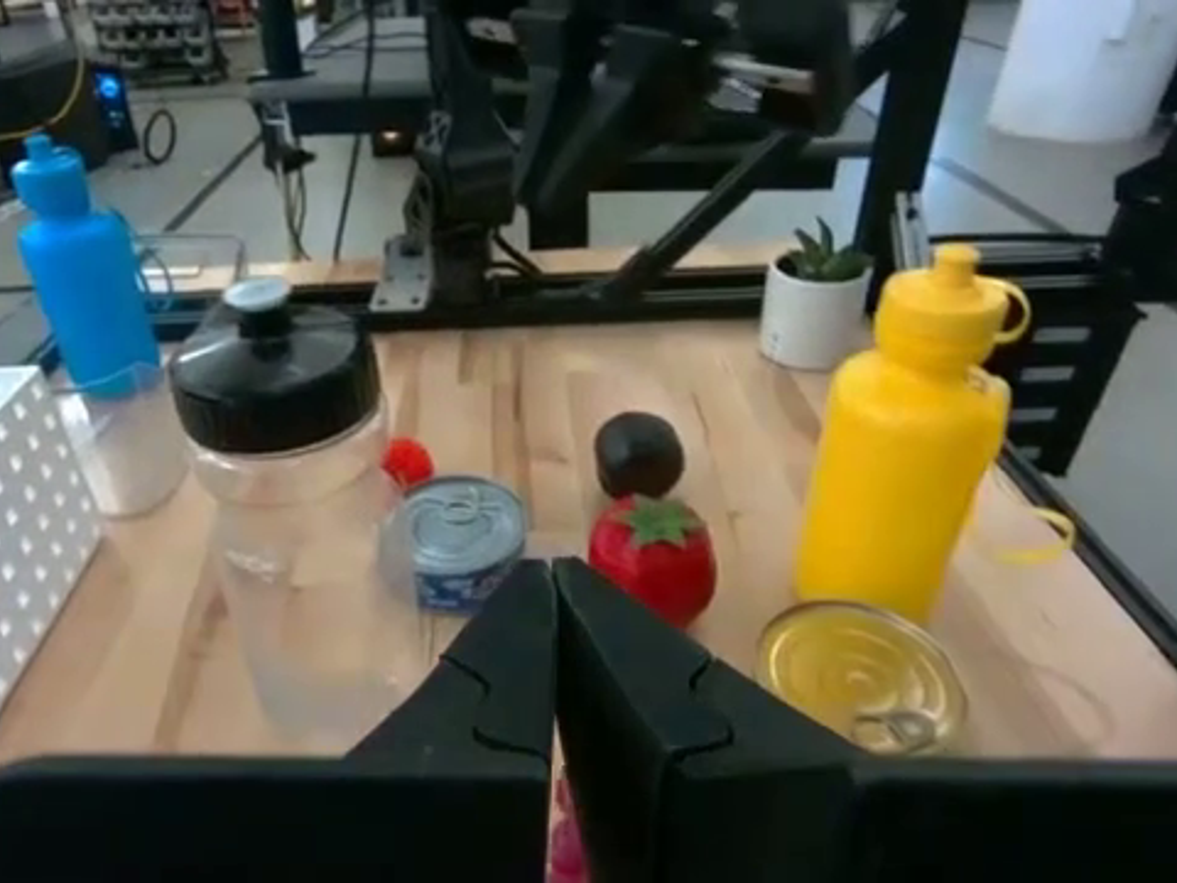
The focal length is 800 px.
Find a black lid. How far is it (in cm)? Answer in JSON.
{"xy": [273, 371], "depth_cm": 24.1}
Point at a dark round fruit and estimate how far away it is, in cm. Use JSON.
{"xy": [638, 457], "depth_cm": 47.3}
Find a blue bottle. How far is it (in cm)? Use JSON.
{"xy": [77, 253], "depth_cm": 57.6}
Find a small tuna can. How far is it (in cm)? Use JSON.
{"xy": [464, 518], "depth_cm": 45.4}
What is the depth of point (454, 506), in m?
0.463
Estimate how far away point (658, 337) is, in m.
0.690
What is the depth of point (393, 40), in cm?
108.6
